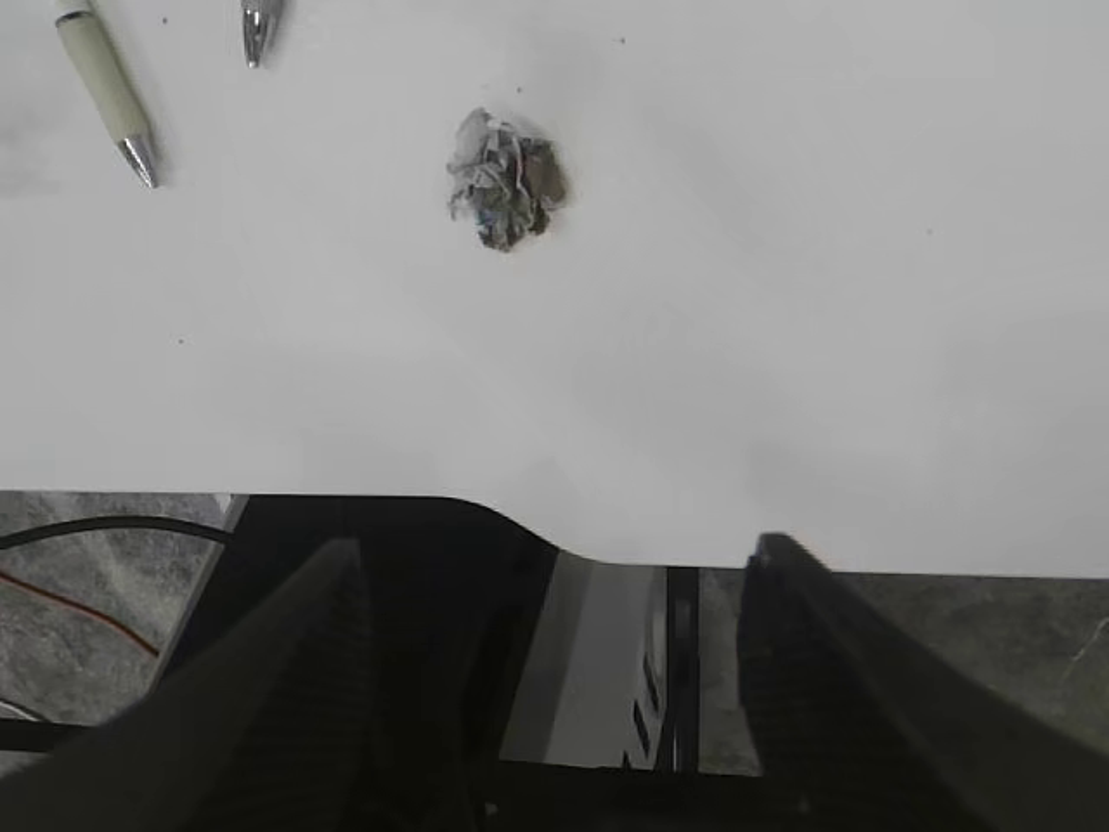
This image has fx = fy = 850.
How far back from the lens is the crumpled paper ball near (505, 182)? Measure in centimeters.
Roughly 24.6 cm.
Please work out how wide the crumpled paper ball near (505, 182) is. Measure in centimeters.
Roughly 3.6 cm.
